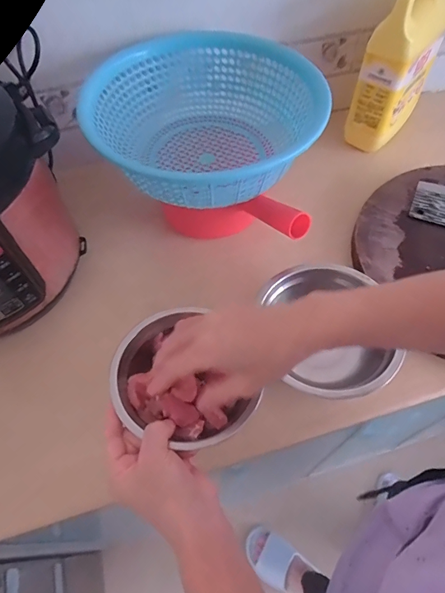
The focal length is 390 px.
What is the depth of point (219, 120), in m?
0.509
